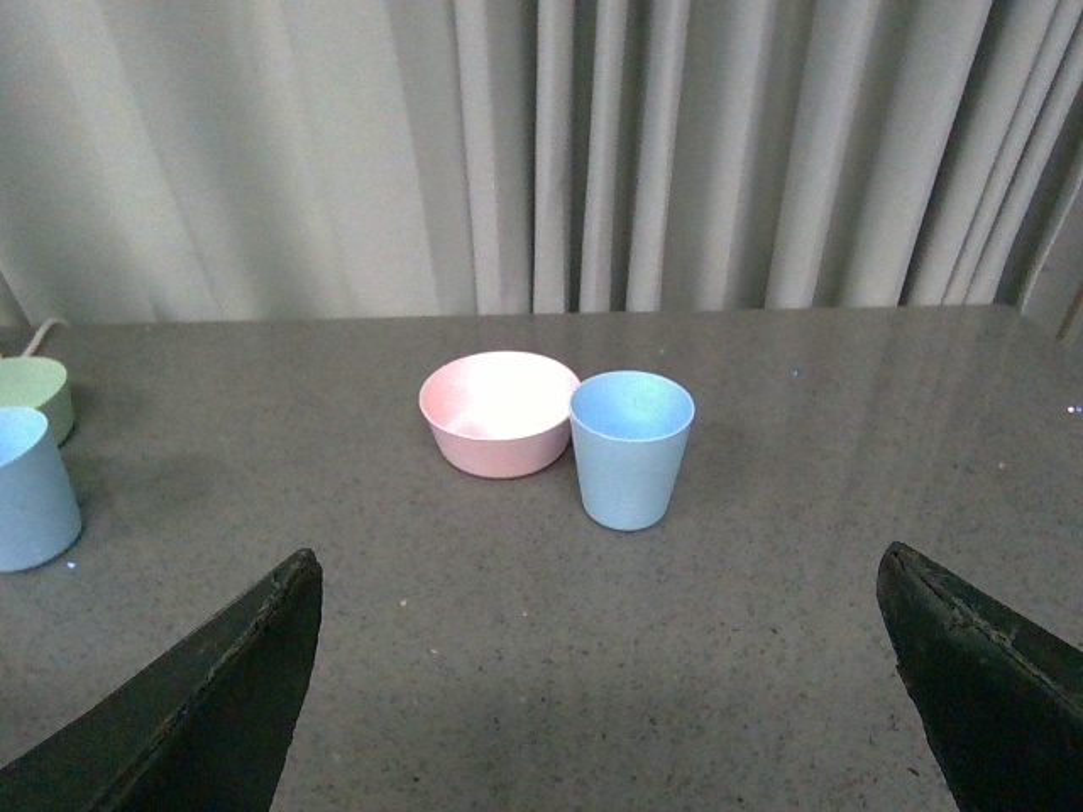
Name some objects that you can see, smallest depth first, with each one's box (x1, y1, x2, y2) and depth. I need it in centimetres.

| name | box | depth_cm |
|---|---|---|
| light blue cup | [0, 408, 81, 572] | 40.9 |
| light blue cup | [570, 370, 695, 531] | 45.9 |
| pink bowl | [420, 352, 579, 479] | 54.7 |
| light green cup | [0, 357, 74, 445] | 55.5 |
| white curtain | [0, 0, 1083, 323] | 62.2 |

